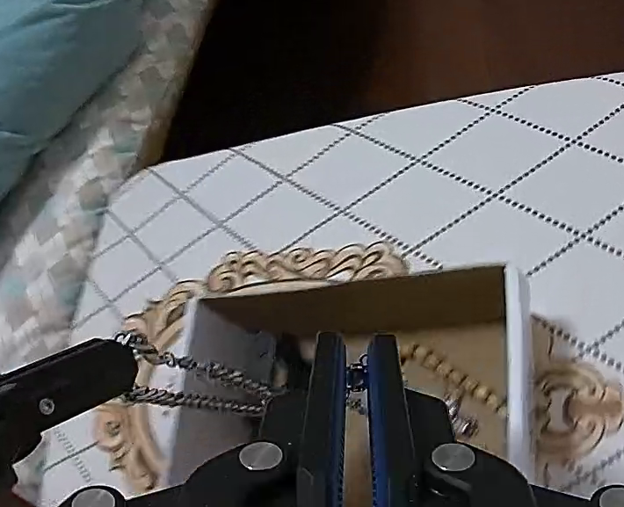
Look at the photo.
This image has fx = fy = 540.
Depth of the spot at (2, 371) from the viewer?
452 millimeters, roughly.
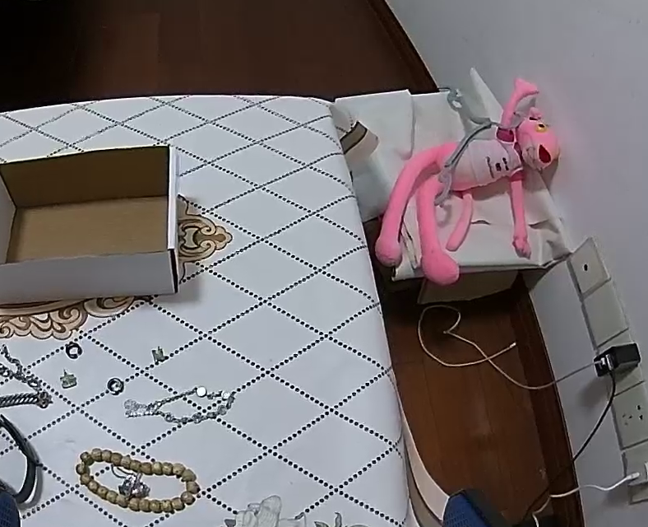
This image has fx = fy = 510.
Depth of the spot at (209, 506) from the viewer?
352 millimeters, roughly.
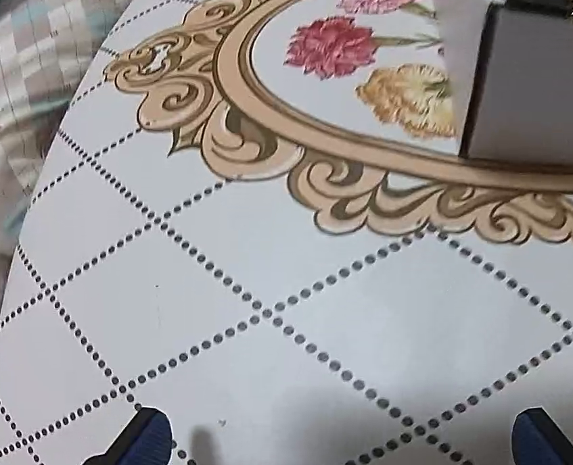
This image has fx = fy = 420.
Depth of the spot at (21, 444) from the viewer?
139 millimeters, roughly.
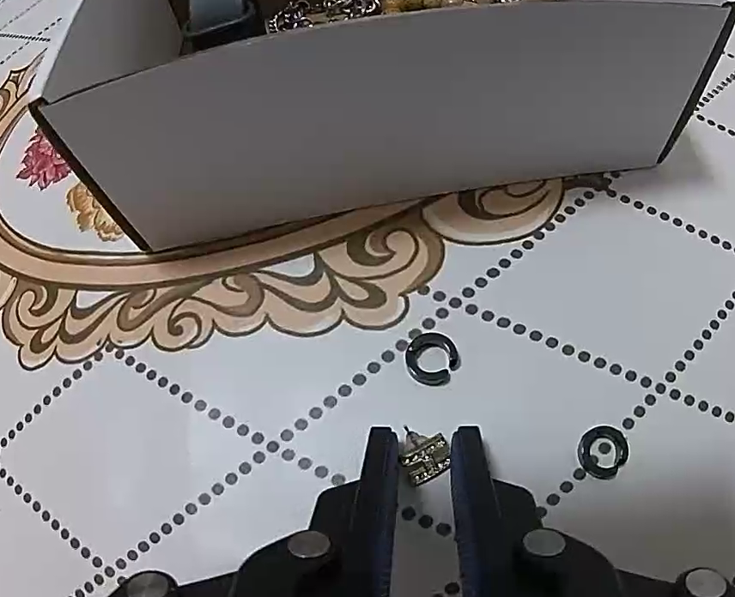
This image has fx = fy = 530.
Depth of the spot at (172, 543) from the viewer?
125 millimeters, roughly.
